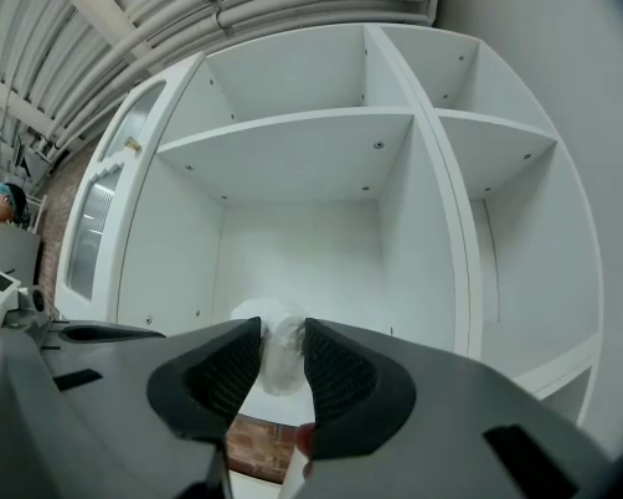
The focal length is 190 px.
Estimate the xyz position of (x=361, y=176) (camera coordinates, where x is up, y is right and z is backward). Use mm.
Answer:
(128, 92, -320)

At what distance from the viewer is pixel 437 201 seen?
170 millimetres

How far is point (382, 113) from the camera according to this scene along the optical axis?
184 mm

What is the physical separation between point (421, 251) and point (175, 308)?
15.67 inches

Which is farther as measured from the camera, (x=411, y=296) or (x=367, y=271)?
(x=367, y=271)

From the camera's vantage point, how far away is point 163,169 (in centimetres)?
24.1

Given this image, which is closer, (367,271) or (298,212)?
(367,271)

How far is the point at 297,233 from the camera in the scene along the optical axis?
1.371ft

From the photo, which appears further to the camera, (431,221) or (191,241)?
(191,241)

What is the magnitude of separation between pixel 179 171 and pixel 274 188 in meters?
0.188

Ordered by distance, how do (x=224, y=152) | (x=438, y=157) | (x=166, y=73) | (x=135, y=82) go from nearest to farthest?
(x=438, y=157) → (x=224, y=152) → (x=166, y=73) → (x=135, y=82)

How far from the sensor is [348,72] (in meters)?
0.351

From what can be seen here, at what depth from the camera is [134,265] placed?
204mm

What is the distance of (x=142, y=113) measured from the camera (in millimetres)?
244

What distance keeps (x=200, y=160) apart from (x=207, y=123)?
0.180 metres

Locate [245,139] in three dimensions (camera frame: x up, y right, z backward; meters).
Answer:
(0.149, -0.088, -0.220)

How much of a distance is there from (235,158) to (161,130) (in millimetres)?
149

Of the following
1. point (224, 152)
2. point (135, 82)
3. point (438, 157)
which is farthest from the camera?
point (135, 82)

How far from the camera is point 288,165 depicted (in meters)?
0.285

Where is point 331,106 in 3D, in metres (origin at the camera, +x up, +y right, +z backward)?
(0.404, 0.069, -0.451)

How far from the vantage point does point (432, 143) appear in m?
0.171

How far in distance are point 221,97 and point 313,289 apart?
54.6cm

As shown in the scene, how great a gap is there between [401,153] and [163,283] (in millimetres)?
426
